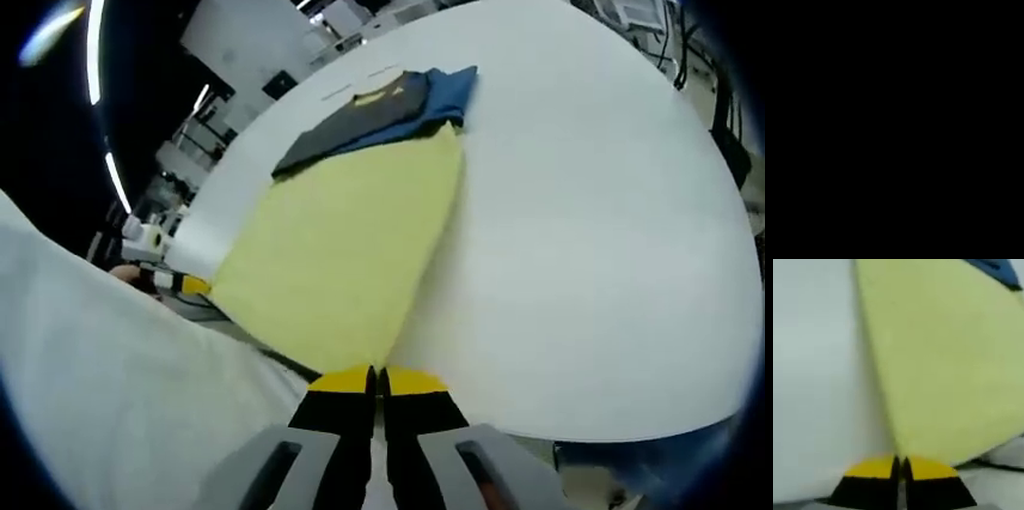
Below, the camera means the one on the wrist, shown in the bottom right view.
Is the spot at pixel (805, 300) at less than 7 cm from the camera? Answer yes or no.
No.
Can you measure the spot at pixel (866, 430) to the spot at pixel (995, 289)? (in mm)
The distance separating the spot at pixel (866, 430) and the spot at pixel (995, 289) is roughly 307 mm.
